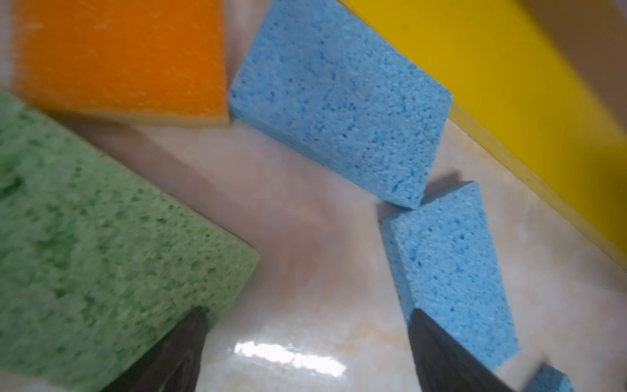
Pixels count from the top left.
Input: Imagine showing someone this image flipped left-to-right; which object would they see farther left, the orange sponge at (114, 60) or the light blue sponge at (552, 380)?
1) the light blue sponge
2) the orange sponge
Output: 1
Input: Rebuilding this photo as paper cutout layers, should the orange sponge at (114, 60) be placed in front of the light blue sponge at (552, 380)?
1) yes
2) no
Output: 1
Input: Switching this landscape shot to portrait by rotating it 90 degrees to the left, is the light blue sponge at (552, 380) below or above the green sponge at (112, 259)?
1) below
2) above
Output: 2
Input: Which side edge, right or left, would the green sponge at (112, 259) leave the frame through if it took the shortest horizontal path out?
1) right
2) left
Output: 2
